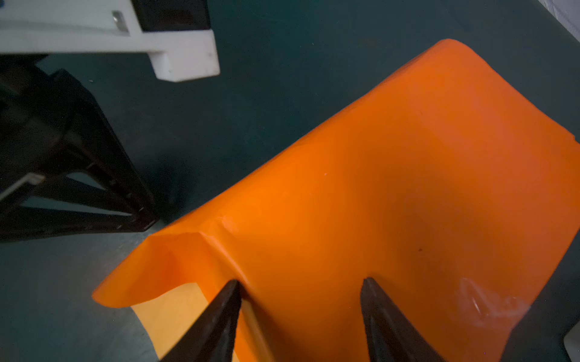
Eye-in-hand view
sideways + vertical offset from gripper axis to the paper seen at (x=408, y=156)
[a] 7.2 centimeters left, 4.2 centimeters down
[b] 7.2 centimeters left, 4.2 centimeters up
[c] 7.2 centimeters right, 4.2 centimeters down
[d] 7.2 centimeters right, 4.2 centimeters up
[d]
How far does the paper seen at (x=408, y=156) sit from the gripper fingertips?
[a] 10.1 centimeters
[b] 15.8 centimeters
[a]
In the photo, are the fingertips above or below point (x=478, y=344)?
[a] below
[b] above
[b]
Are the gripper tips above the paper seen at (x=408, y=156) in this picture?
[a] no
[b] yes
[a]
